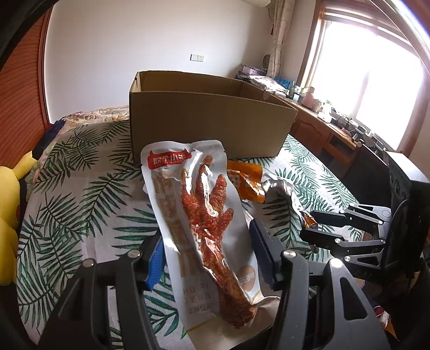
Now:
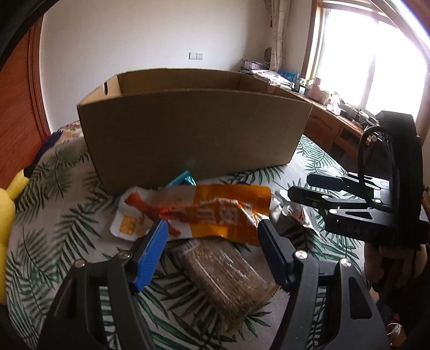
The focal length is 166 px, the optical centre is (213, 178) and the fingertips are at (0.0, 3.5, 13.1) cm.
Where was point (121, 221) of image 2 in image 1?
[152, 184]
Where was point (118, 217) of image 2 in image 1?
[149, 181]
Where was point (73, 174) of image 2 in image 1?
[98, 151]
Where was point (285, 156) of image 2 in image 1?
[274, 150]
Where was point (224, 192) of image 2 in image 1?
[229, 165]
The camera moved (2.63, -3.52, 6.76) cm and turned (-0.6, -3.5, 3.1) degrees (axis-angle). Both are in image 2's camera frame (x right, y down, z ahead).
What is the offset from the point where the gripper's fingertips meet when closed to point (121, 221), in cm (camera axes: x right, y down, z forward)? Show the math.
In image 1: (152, 184)
Lens distortion: too large to triangulate
Depth by eye: about 15.0 cm
Right of the camera: about -9.7 cm
Down from the camera: about 4.5 cm
From the fingertips = (right, down, depth) - fingertips = (-9.7, 4.5, 15.0) - (0.0, 3.5, 13.1) = (-9.7, 1.0, 1.9) cm
Is that point where the fingertips would close? no
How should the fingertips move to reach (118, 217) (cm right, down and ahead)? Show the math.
In image 1: (149, 181)
Lens distortion: too large to triangulate
Depth by eye: about 15.3 cm
Right of the camera: about -10.3 cm
Down from the camera: about 4.2 cm
From the fingertips = (right, down, depth) - fingertips = (-10.3, 4.2, 15.3) - (0.0, 3.5, 13.1) = (-10.3, 0.7, 2.2) cm
Is that point where the fingertips would close? no
